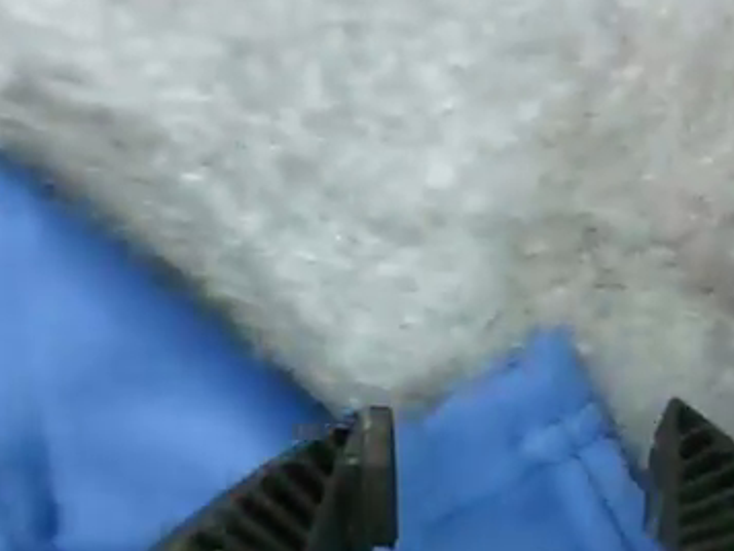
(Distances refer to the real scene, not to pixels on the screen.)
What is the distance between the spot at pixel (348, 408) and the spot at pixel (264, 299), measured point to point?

24 millimeters

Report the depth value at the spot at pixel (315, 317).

148 millimeters

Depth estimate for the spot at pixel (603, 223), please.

138 millimeters

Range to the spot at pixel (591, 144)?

133 millimeters

